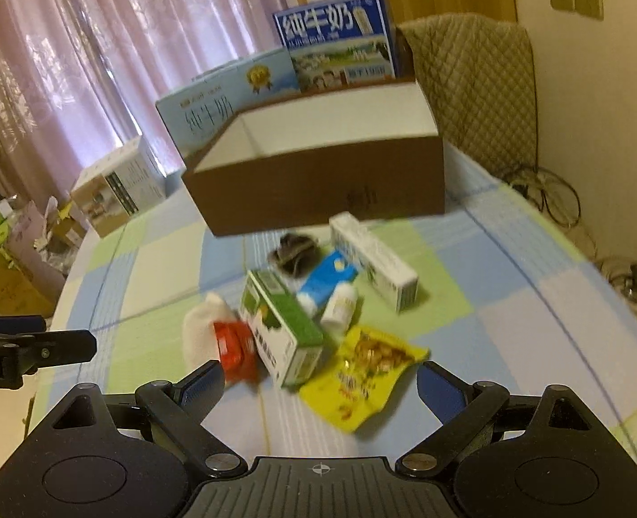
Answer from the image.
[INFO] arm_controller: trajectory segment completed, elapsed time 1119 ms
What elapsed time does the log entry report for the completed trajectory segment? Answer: 1119 ms
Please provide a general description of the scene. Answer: A table covered with a checked cloth in pastel colours holds a group of small packaged items, including a bright yellow packet and a green and white box. An open brown box stands behind them, with blue cartons further back. Sheer, light purple curtains hang in the background, and a black gripper is visible in the foreground.
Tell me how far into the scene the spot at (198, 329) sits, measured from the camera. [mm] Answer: Approx. 319 millimetres.
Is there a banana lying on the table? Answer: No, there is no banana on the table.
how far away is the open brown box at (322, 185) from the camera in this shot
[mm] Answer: Approx. 414 millimetres.
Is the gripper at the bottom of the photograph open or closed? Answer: It is open.
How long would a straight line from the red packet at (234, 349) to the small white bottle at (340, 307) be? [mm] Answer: Approx. 109 millimetres.
